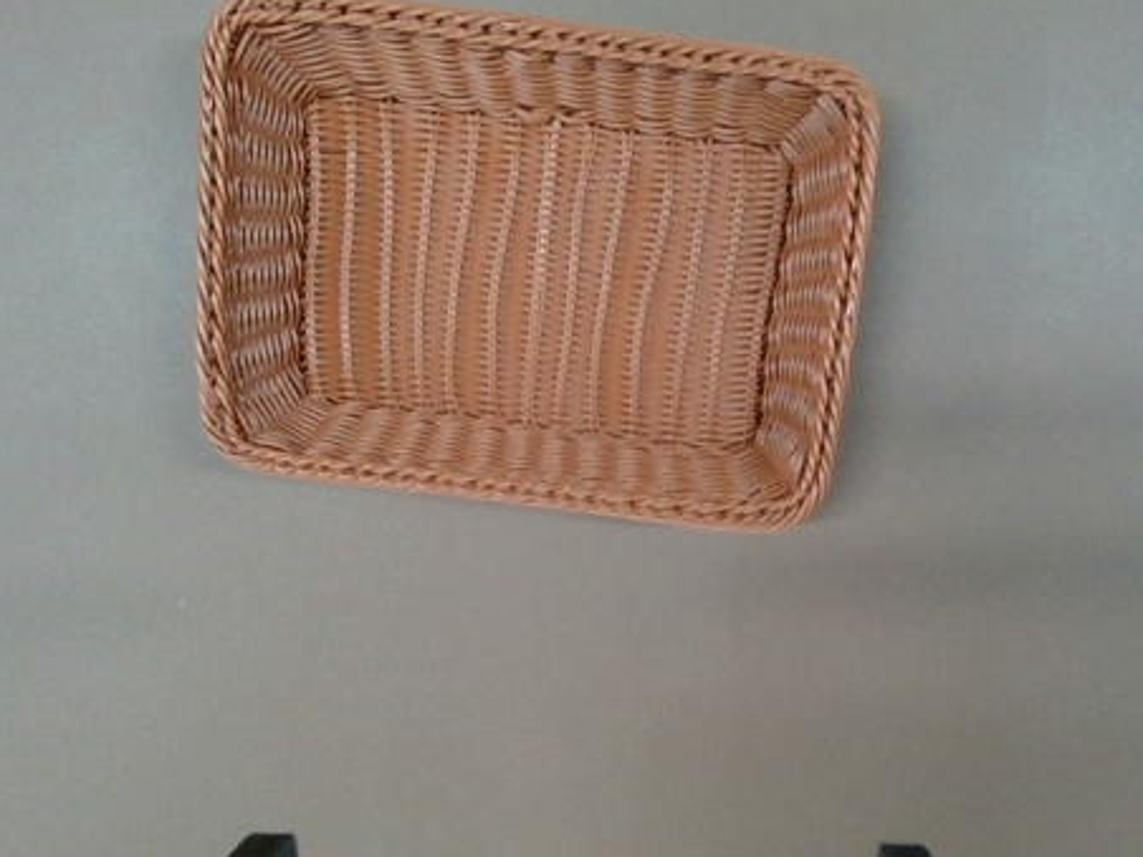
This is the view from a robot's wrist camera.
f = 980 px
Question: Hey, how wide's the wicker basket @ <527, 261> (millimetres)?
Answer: 245 millimetres

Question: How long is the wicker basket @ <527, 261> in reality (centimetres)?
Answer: 34.4 centimetres

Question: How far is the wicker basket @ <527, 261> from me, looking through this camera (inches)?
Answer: 22.3 inches

